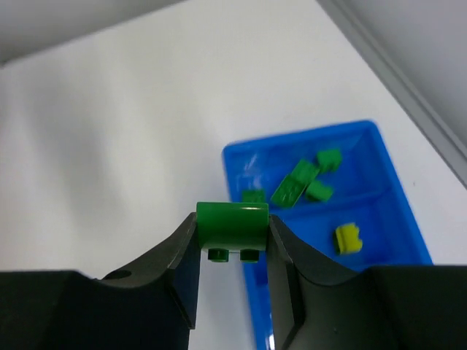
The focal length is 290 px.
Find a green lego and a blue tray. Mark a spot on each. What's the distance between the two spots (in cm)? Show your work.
Green lego: pixel (289, 191), depth ≈ 39.4 cm
Blue tray: pixel (368, 198), depth ≈ 36.2 cm
Offset across the image ≈ 9.6 cm
Depth offset = 39.4 − 36.2 = 3.2 cm
Straight-line distance = √(offset across the image² + depth offset²) = √(9.6² + 3.2²) = 10.1 cm
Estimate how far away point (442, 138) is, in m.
0.434
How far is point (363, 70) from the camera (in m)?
0.492
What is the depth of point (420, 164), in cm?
42.2
